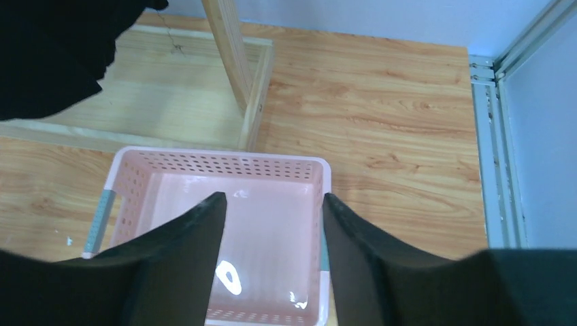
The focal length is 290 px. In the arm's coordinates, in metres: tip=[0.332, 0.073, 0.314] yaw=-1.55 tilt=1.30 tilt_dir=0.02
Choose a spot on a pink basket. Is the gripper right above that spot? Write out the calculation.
Pink basket: at (271, 274)
Where the gripper would land: (284, 261)
Gap right in the picture ~ -0.019 m
Gap up in the picture ~ -0.017 m
Picture right, in the arm's axes = (cos(yaw), sin(yaw)) = (cos(-1.55), sin(-1.55)) = (0.021, -1.000)
Picture up, in the arm's axes = (-sin(yaw), cos(yaw)) = (1.000, 0.021)
Move = gap right * picture right + gap up * picture up = -0.019 * (0.021, -1.000) + (-0.017) * (1.000, 0.021) = (-0.017, 0.019) m
Target = tip + move = (0.332, 0.073) + (-0.017, 0.019) = (0.315, 0.092) m
Distance to move = sqrt((-0.017)**2 + 0.019**2) = 0.025 m
Lined up (within 0.02 m)? 0.025 >= 0.02, so no
